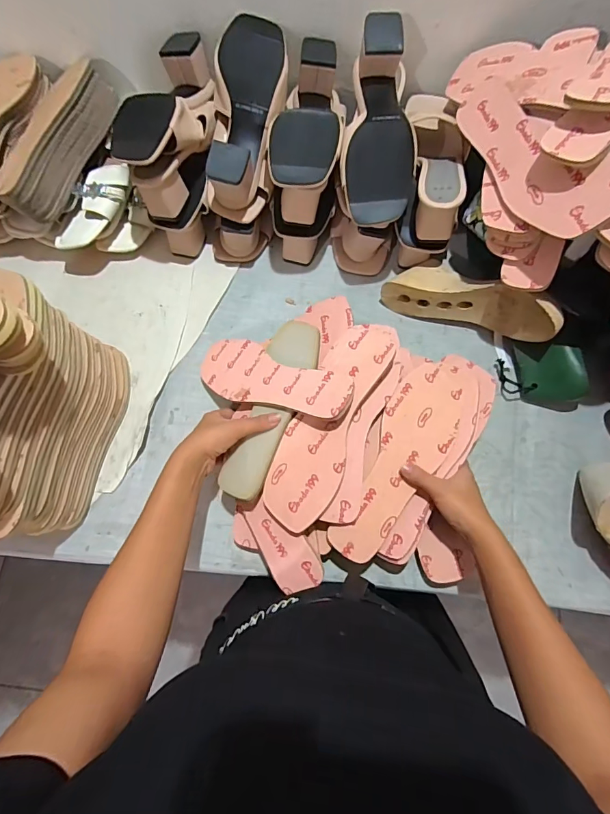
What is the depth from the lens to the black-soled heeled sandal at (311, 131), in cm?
56.2
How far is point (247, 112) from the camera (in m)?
0.516
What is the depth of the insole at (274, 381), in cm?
52.2
